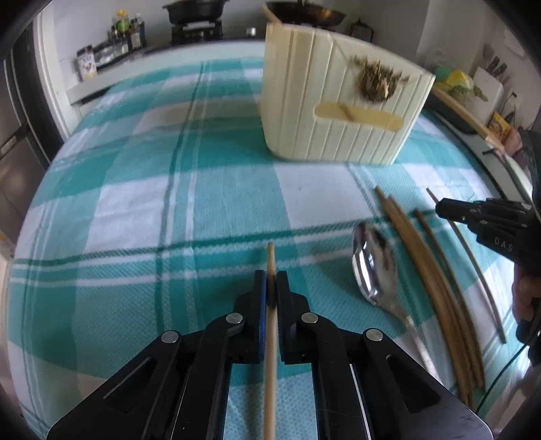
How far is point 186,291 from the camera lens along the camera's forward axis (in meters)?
0.121

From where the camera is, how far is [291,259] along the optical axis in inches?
5.52

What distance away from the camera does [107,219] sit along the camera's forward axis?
0.143 meters

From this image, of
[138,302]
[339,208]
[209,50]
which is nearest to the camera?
[138,302]

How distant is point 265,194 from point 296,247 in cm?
5.2

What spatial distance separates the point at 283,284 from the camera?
9.4 cm

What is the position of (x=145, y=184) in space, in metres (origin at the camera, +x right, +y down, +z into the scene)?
(-0.113, -0.037, 0.167)

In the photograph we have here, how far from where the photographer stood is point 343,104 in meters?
0.145

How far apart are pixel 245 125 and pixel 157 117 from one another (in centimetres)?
13.4

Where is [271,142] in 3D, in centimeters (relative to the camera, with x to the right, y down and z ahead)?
(0.2, -8.0, 19.4)

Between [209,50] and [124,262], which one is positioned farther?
[209,50]

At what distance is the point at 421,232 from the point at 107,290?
0.271m

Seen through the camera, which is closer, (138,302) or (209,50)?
(138,302)

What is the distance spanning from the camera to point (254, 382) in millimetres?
94

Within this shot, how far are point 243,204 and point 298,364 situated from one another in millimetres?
121

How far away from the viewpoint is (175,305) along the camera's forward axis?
11.5 cm

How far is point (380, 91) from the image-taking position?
5.06 inches

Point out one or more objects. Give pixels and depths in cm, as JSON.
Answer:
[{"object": "cream holder", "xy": [338, 112], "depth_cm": 15.2}]
